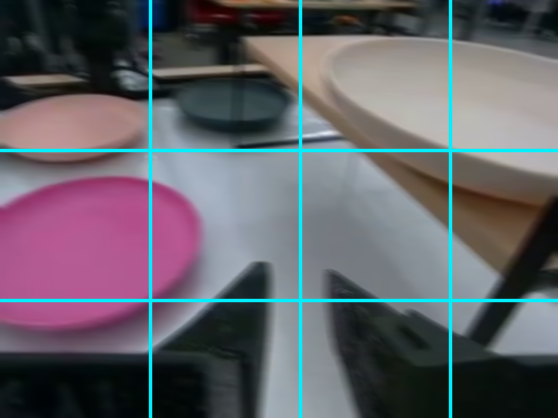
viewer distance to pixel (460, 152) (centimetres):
16.4
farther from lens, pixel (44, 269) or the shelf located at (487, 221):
pixel (44, 269)
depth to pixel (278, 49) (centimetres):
40.2
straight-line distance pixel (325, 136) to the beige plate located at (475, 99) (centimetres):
29.8
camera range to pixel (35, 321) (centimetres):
26.9
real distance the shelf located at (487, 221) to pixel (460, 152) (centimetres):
3.5
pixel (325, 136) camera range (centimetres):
57.7
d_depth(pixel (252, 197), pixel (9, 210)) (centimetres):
9.3
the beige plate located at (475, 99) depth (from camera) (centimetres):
29.1
